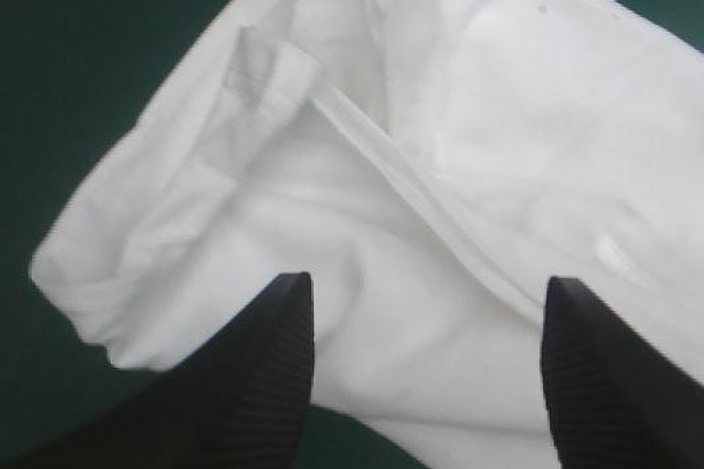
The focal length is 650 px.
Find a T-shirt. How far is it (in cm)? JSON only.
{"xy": [528, 167], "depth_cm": 25.4}
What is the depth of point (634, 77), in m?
0.25
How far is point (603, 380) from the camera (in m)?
0.09
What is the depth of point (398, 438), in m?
0.25
